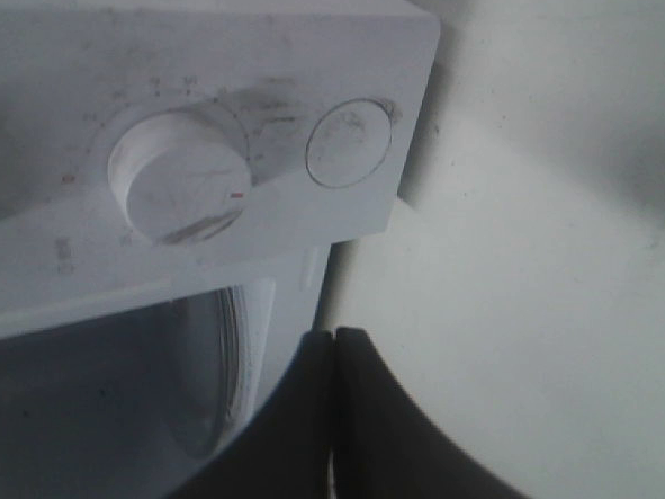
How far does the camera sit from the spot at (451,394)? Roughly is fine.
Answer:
248 mm from the camera.
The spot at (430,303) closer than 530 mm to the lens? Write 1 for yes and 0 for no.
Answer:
1
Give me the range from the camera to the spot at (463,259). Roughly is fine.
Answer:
The spot at (463,259) sits about 226 mm away.
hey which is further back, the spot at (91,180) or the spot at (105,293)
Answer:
It's the spot at (105,293).
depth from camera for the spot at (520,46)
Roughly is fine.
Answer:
The depth is 182 mm.
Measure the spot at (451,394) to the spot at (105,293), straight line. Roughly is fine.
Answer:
That's roughly 149 mm.
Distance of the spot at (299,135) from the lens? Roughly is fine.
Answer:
About 183 mm from the camera.
